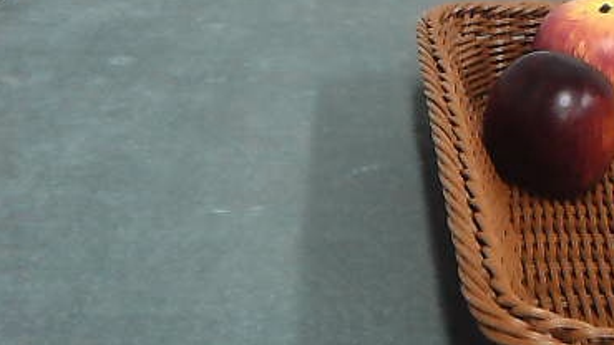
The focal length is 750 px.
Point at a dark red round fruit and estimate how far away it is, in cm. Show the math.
Location: (553, 120)
Edges: (531, 190), (575, 58)
Apparent span = sqrt((575 - 531)^2 + (190 - 58)^2) = 139 px
Actual span ≈ 6.3 cm
Depth = focal length * actual span / apparent span = 750 * 6.3 / 139 = 34.0 cm
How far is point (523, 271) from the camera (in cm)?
31.4
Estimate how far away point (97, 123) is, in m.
0.441
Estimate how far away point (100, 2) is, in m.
0.622
